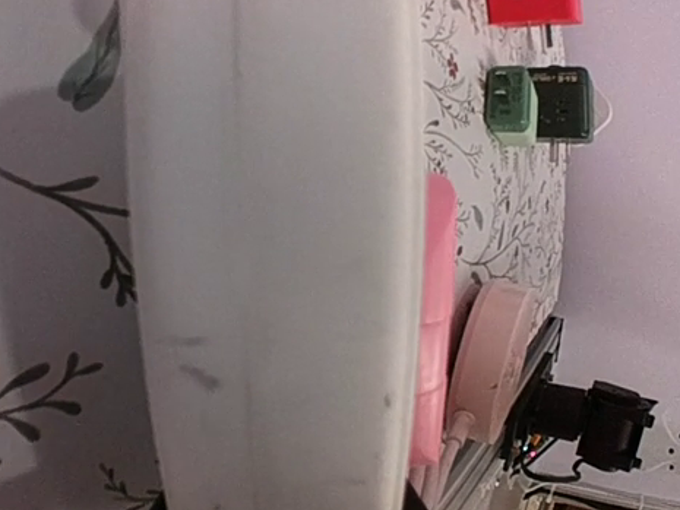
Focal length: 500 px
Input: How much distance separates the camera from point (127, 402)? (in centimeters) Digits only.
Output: 10.5
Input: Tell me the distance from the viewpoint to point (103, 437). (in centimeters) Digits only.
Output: 9.9
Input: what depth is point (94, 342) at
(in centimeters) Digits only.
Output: 9.6
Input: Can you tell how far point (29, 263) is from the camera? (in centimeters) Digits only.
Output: 8.2
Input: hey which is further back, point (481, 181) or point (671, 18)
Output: point (671, 18)
